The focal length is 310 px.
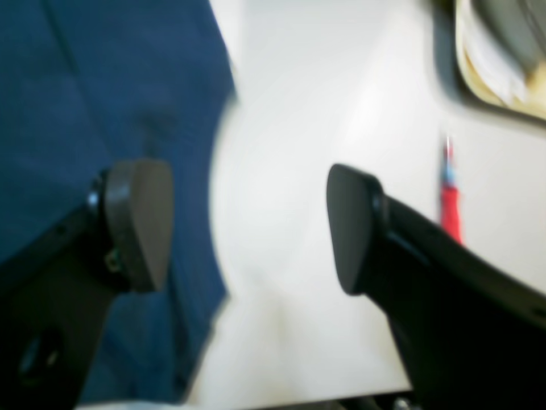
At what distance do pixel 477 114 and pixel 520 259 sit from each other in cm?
17.1

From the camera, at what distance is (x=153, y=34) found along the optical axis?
20.0cm

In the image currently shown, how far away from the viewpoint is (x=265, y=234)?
0.23 meters

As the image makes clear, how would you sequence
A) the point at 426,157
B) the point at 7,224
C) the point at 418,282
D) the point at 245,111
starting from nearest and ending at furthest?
the point at 418,282 → the point at 7,224 → the point at 245,111 → the point at 426,157

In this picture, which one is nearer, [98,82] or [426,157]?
[98,82]

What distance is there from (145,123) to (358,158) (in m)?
0.17

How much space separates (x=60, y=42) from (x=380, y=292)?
21.8 centimetres

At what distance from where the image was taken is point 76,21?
0.18 metres

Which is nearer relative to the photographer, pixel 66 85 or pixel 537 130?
pixel 66 85

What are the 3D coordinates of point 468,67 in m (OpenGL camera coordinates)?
(0.191, 0.135, -0.321)

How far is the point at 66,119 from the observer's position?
0.581 feet

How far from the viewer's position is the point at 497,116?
0.36 meters

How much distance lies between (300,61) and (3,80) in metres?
0.20

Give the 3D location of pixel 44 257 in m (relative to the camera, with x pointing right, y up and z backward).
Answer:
(-0.048, -0.011, -0.061)

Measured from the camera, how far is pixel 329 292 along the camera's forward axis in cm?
25.7

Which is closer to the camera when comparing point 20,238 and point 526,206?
point 20,238

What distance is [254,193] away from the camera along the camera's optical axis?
23.0 cm

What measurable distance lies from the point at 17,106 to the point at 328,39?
229 mm

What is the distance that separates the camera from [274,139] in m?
0.24

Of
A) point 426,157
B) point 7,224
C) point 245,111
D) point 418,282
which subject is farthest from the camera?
point 426,157

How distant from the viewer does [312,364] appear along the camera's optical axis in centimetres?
24.8

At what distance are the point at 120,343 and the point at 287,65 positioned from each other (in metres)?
0.23

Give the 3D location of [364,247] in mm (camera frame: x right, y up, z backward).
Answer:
(24, -11, -83)
